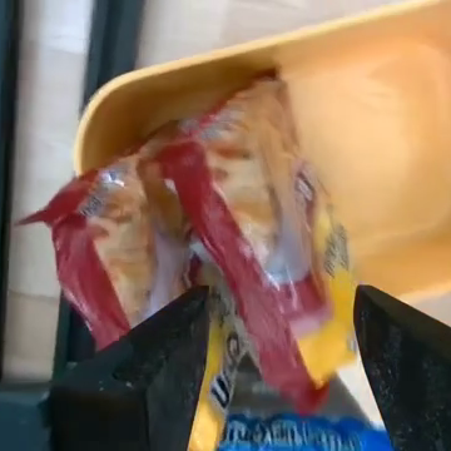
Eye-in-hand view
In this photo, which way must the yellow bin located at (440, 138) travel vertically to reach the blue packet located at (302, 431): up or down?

Down

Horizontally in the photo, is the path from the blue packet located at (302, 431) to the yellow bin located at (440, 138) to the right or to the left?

Right

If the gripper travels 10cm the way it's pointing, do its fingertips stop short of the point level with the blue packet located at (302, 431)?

No

